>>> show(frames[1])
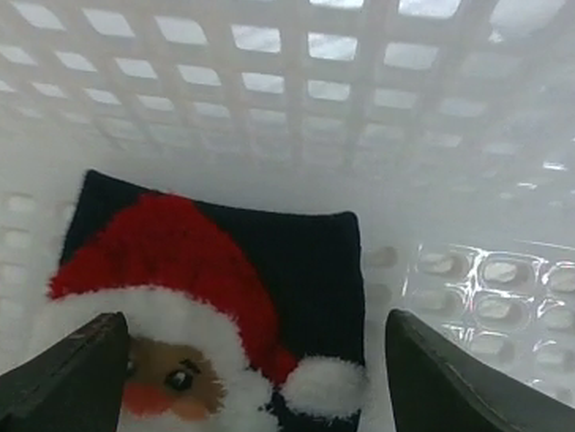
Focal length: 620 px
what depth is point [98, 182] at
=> I'd say 6.1 inches.
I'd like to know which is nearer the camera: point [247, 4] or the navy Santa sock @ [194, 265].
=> Pretty sure it's point [247, 4].
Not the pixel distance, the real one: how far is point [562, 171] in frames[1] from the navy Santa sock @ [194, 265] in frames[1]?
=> Around 3.2 inches.
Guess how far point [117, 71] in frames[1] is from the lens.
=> Around 4.1 inches.
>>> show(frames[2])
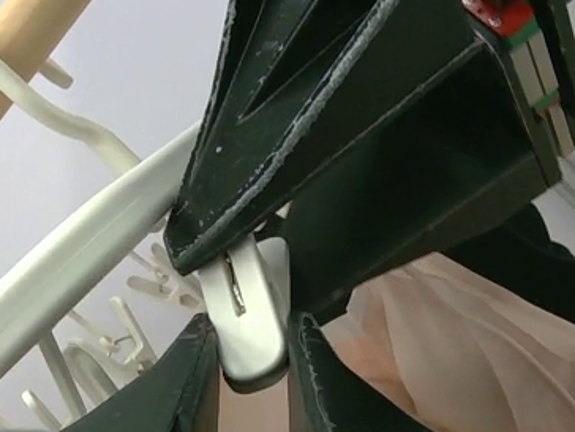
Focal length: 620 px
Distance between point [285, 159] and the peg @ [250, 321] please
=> Looks like 1.3 inches.
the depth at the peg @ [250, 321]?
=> Roughly 4.9 inches from the viewpoint.
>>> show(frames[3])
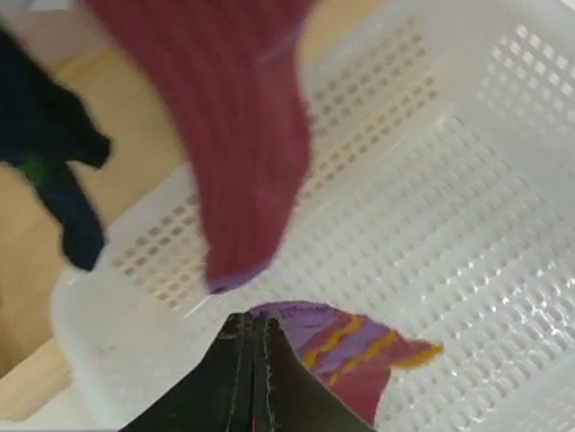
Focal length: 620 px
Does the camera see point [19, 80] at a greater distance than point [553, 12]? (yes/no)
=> No.
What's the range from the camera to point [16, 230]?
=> It's 20.6 inches away.
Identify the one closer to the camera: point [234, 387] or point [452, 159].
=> Point [234, 387] is closer to the camera.
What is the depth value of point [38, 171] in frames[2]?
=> It's roughly 21.2 inches from the lens.
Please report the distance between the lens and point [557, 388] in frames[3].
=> It's 14.7 inches away.
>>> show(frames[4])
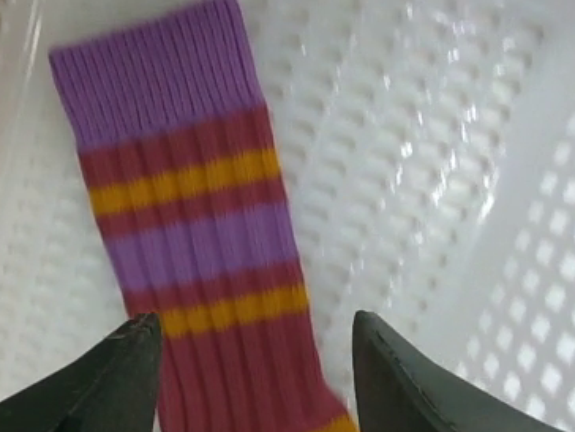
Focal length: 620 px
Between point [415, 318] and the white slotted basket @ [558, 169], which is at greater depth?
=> My answer is point [415, 318].
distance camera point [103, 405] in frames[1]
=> It's roughly 4.8 inches from the lens.
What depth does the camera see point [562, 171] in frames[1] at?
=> 4.7 inches from the camera.
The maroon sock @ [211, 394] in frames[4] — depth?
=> Around 9.4 inches.
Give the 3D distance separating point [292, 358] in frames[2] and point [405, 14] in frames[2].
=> Close to 2.4 inches.
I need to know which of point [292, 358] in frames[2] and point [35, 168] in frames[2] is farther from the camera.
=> Point [35, 168] in frames[2] is further.
